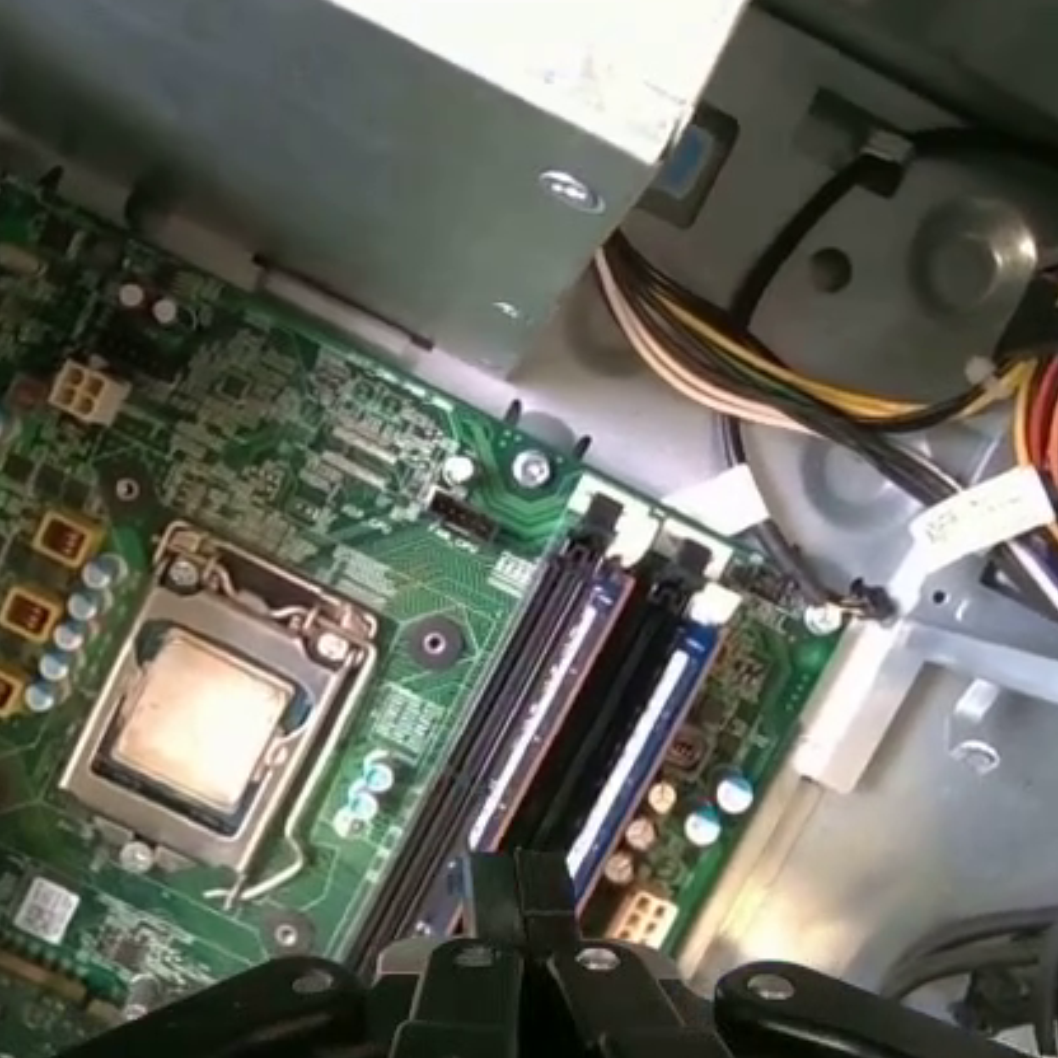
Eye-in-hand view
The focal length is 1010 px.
Query: Using the green motherboard at x=6, y=418 as the anchor, which vertical direction in the image is the processor socket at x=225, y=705? Answer up or down.
Result: Down
Query: For the green motherboard at x=6, y=418 to end up at the processor socket, does it shift right or left?
Result: Right
Query: Is the processor socket wider than 3.5 centimetres across? Yes or no?
Result: Yes
